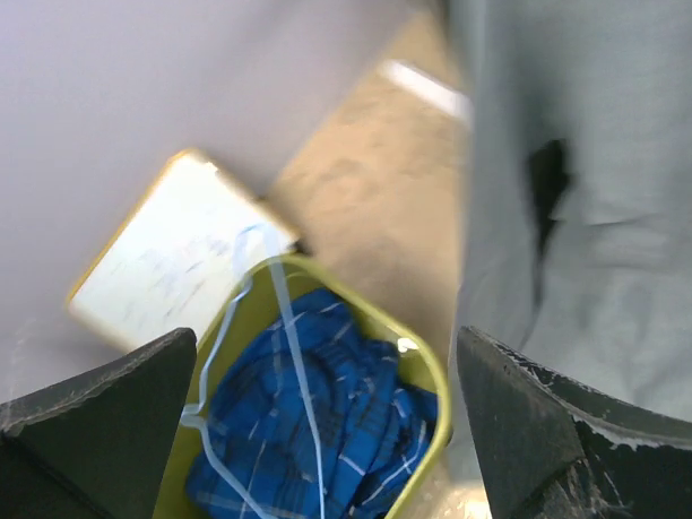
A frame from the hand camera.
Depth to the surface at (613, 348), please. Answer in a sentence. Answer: Measured from the camera, the surface at (613, 348) is 43 centimeters away.
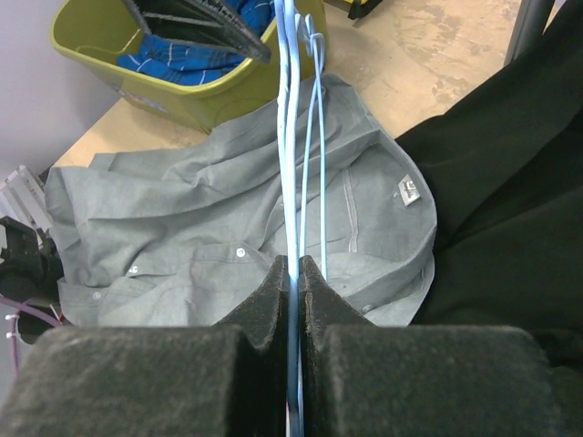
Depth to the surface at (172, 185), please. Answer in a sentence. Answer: Measured from the camera, the surface at (172, 185) is 49 centimeters away.
